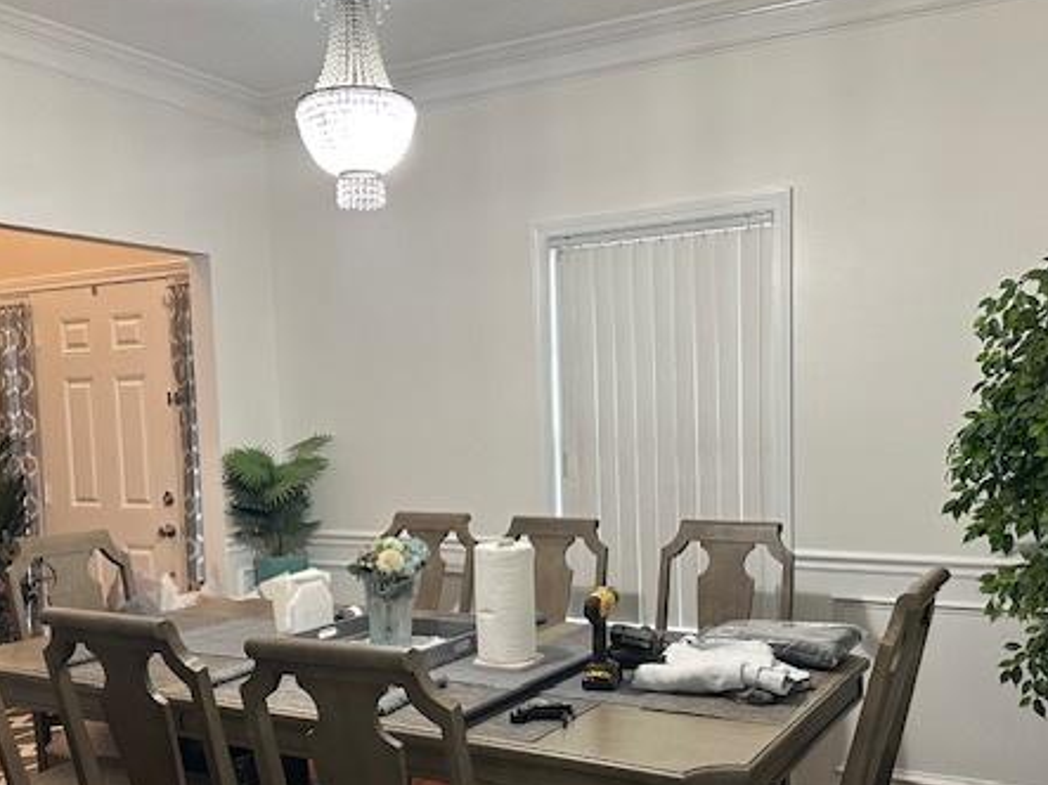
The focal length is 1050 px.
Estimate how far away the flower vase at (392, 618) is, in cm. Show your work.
Endpoints: (394, 584), (393, 647)
True span ~ 16.8 cm
Apparent span = sqrt((394 - 393)**2 + (647 - 584)**2) = 63 px
Depth = focal length * true span / apparent span = 1050 * 16.8 / 63 = 280.0 cm
